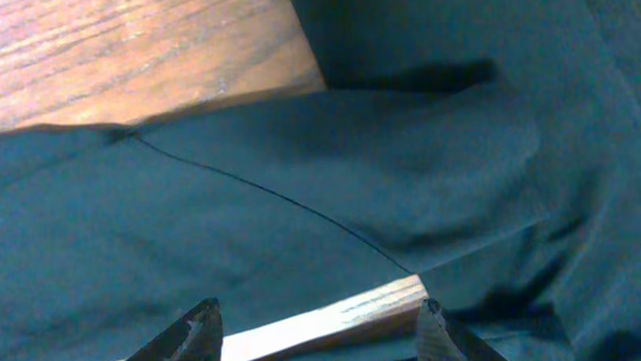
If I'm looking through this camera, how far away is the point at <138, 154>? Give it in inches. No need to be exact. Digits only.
8
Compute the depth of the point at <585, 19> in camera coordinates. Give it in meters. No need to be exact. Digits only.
0.20
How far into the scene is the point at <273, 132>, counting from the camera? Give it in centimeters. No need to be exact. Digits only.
21
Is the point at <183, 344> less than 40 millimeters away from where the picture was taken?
No.
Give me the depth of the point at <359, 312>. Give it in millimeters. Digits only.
212
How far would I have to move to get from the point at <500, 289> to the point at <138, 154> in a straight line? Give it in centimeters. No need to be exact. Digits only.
21
